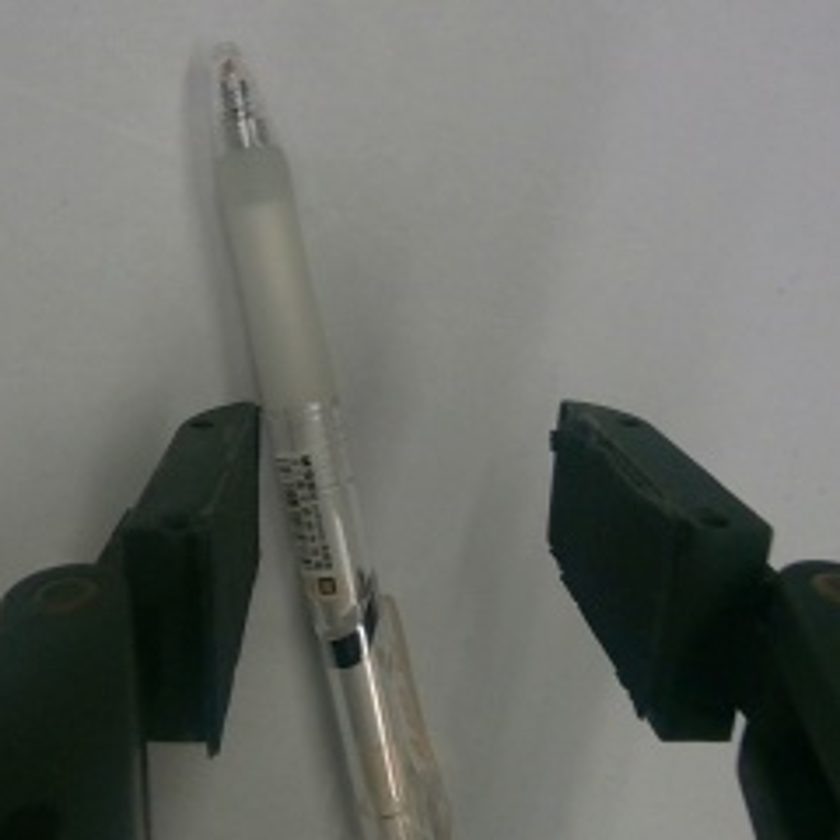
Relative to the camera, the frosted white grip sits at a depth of 116 millimeters.
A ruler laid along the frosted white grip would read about 38 millimeters.
